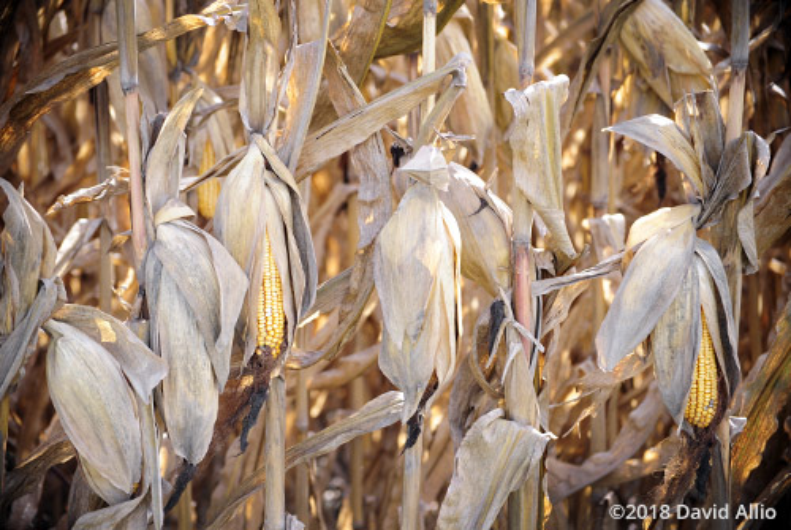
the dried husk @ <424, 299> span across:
72 mm
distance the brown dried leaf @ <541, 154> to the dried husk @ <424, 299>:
173 mm
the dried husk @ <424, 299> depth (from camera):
1173 mm
